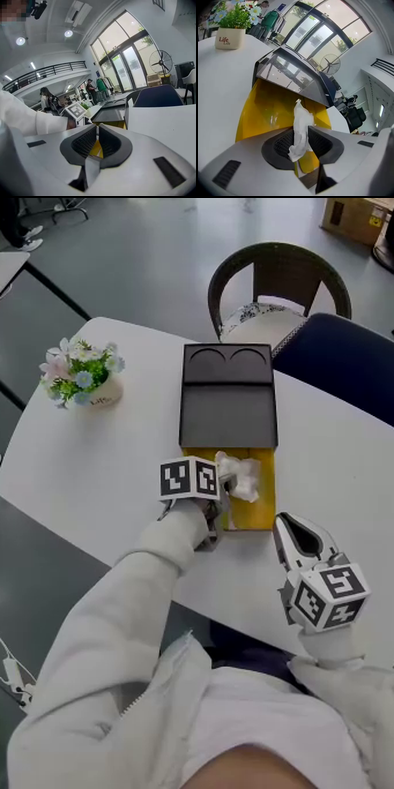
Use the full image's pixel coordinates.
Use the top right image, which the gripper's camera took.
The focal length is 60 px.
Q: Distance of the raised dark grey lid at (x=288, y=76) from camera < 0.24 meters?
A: Yes
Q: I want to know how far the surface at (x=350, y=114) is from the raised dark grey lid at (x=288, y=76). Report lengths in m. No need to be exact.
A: 1.4 meters
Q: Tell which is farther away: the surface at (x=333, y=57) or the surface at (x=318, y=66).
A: The surface at (x=318, y=66)
